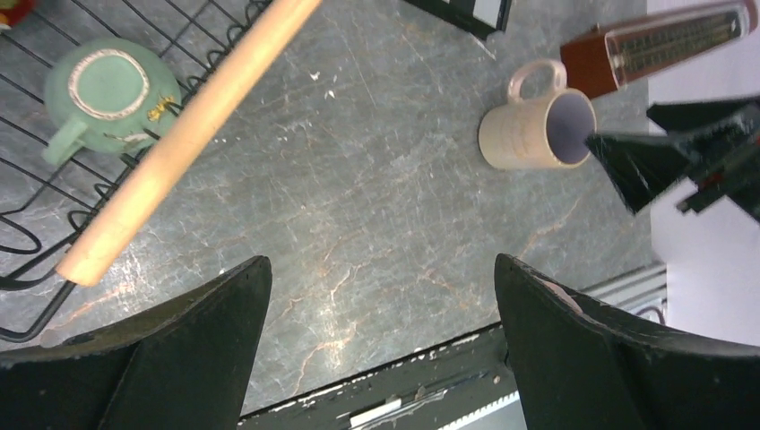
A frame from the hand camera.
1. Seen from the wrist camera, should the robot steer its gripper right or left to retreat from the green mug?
right
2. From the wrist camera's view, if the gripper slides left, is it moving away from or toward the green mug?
toward
